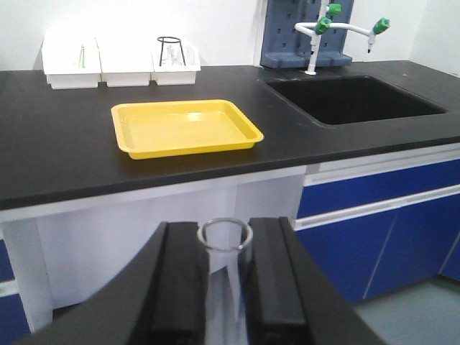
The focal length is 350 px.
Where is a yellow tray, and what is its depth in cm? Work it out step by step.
Location: (159, 129)
Endpoints: (115, 133), (248, 120)
Span in the image = sqrt((248 - 115)**2 + (133 - 120)**2) = 134 px
Actual span ~ 33.2 cm
Depth = focal length * actual span / span in the image = 350 * 33.2 / 134 = 86.7 cm
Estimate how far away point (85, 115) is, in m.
0.94
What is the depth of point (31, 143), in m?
0.79
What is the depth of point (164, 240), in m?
0.11
